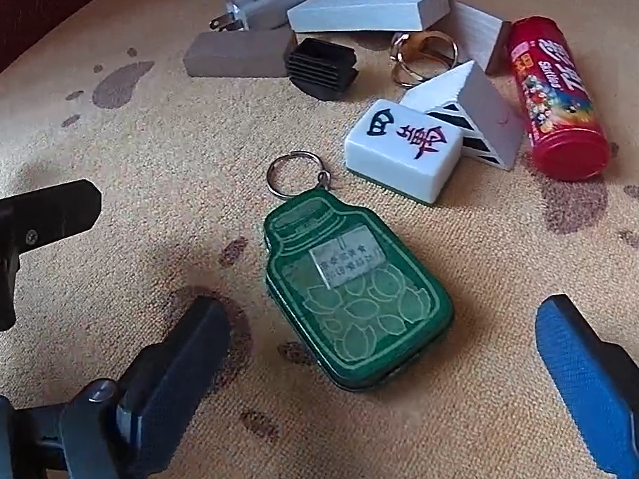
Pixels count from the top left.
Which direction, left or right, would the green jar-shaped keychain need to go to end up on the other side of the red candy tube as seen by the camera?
Right
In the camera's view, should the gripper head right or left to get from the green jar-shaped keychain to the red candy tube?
Right
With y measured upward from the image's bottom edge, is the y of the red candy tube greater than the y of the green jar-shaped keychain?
Yes
